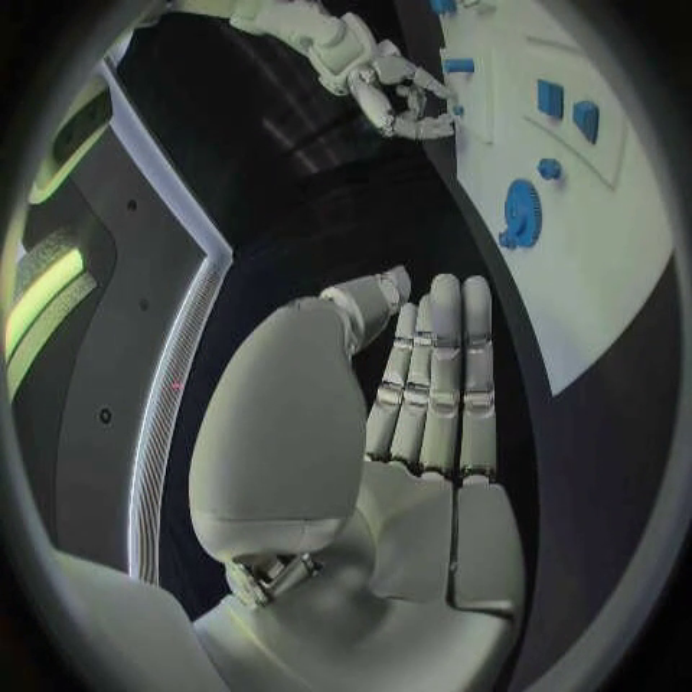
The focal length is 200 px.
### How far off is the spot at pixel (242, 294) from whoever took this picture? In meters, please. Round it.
1.17 m.

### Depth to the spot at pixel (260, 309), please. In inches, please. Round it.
40 in.

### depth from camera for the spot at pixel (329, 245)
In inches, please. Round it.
40 in.

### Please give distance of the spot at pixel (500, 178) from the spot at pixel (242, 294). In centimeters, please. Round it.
135 cm.

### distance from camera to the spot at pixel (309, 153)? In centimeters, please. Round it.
113 cm.

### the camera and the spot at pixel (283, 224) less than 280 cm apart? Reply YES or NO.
YES.

